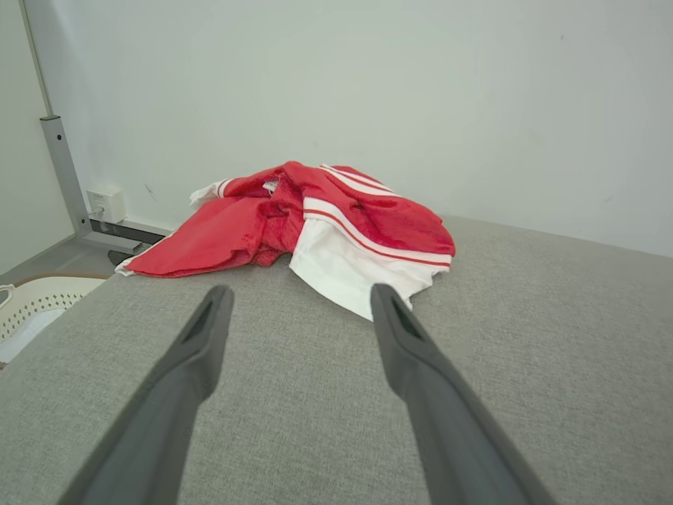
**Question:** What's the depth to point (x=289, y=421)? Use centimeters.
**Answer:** About 20.9 cm

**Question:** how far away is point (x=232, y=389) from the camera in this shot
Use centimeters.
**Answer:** About 22.0 cm

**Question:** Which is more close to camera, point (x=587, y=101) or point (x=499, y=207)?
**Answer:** Point (x=587, y=101)

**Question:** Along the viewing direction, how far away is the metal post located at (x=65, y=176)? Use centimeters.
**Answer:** About 81.6 cm

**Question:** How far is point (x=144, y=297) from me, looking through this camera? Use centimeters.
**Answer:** About 28.9 cm

